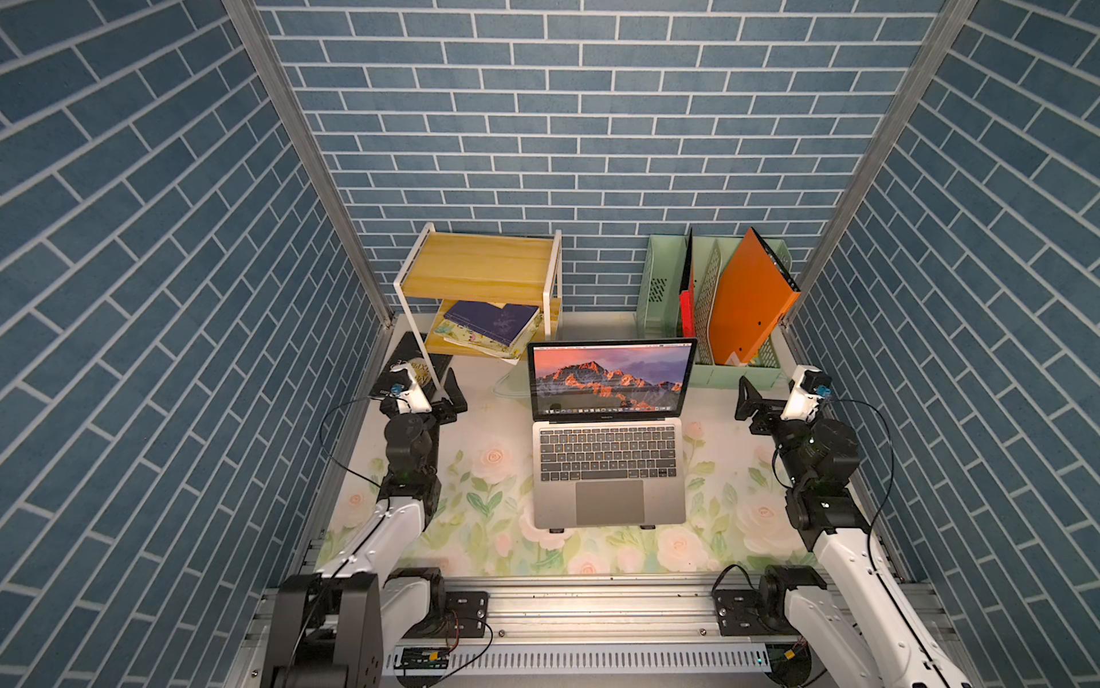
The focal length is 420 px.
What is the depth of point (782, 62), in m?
0.78
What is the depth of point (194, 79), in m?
0.62
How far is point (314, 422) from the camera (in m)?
0.93
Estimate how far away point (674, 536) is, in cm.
84.3
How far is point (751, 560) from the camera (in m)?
0.82
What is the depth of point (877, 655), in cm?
45.9
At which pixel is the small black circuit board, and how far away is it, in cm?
(435, 657), 72.4 cm
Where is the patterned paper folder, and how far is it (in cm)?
(712, 267), 106.0 cm
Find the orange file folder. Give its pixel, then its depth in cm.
(760, 299), 86.3 cm
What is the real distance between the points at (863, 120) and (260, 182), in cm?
117.3
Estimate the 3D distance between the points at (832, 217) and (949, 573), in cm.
76.5
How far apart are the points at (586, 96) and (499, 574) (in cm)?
93.4
